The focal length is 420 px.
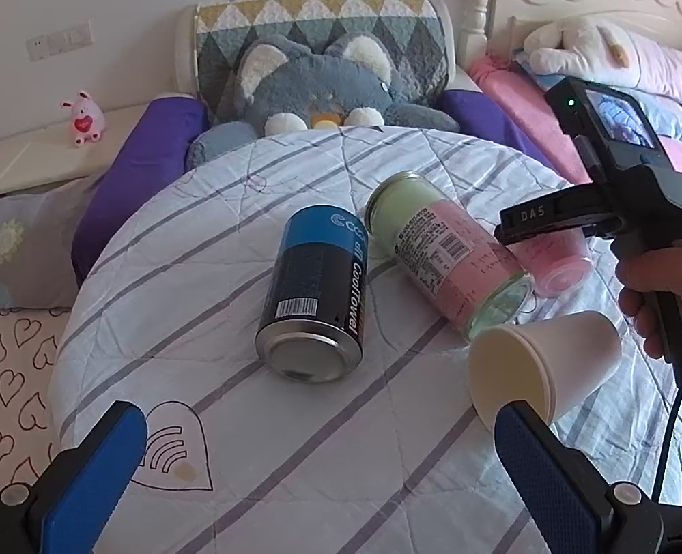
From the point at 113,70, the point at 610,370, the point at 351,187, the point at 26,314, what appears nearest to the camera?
the point at 610,370

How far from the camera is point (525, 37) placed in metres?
1.103

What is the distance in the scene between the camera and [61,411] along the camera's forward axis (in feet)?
0.809

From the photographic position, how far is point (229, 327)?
0.981ft

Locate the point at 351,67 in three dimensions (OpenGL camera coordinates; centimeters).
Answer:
(3.1, 49.2, -90.5)

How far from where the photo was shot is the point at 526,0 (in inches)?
39.84

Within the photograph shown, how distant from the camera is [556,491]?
0.246 feet

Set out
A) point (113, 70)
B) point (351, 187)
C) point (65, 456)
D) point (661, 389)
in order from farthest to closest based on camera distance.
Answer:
point (113, 70) > point (351, 187) > point (661, 389) > point (65, 456)

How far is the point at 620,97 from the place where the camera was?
0.236m

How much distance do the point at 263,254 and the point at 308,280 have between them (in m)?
0.113

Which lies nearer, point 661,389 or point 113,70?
point 661,389

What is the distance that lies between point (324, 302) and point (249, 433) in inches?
3.69

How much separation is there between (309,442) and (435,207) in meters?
0.185

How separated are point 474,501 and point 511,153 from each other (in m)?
0.420

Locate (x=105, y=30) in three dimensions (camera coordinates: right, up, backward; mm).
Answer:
(-719, 776, -993)

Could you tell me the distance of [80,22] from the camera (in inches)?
37.52

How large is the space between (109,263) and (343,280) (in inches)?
9.12

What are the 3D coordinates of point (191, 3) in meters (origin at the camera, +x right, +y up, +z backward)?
(-0.428, 0.814, -0.994)

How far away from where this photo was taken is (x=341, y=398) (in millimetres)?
262

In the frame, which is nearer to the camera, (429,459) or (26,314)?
(429,459)

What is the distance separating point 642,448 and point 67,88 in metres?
1.614

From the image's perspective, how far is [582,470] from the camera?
0.075 metres

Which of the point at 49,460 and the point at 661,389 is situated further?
the point at 49,460
